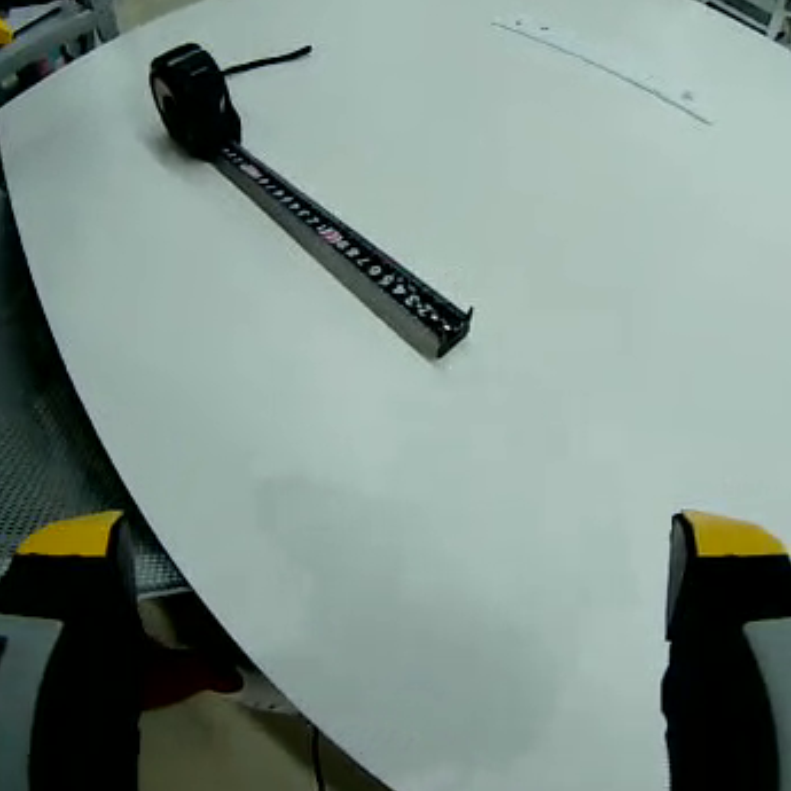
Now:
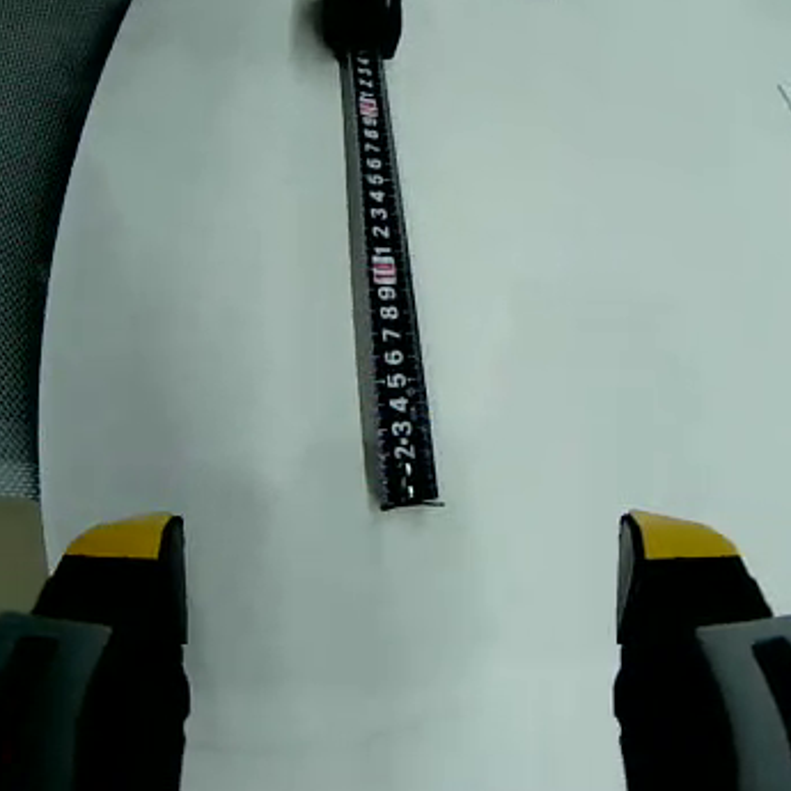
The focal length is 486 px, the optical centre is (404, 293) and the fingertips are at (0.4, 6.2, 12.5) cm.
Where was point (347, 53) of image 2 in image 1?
[215, 154]
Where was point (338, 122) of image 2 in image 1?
[239, 194]
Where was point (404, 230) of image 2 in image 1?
[329, 213]
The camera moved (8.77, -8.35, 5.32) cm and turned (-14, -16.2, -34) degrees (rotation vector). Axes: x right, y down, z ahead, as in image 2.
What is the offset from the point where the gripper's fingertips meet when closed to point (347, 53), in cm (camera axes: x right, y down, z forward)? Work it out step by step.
Same point in image 1: (215, 154)
Lens distortion: noticeable, but triangulation still works here
Corrected for the turn = (215, 154) rotated by (14, 16.2, 34) degrees = (493, -24)
Disparity in x = 493 - 347 = 146 px
Pixels from centre = 493 - 404 = 89 px
Depth = (focal length × move right - pixels from centre × move ahead) / disparity = (486 × 8.77 - 89 × 5.32) / 146 = (4262.22 - 473.48) / 146 = 3788.74 / 146 = 26.0 cm
Right of the camera ≈ -3.4 cm
Down from the camera ≈ -14.1 cm
From the fingertips = (right, down, depth) - fingertips = (-3.4, -14.1, 26.0) - (0.4, 6.2, 12.5) = (-3.8, -20.3, 13.5) cm
Between the fingers? no
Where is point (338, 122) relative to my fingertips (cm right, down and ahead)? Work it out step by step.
Same point in image 1: (239, 194)
Lens distortion: small
Corrected for the turn = (239, 194) rotated by (14, 16.2, 34) degrees = (490, 31)
Disparity in x = 490 - 338 = 152 px
Pixels from centre = 490 - 404 = 86 px
Depth = (focal length × move right - pixels from centre × move ahead) / disparity = (486 × 8.77 - 86 × 5.32) / 152 = (4262.22 - 457.52) / 152 = 3804.7 / 152 = 25.0 cm
Right of the camera ≈ -3.6 cm
Down from the camera ≈ -9.3 cm
From the fingertips = (right, down, depth) - fingertips = (-3.6, -9.3, 25.0) - (0.4, 6.2, 12.5) = (-4.0, -15.5, 12.5) cm
Between the fingers? no
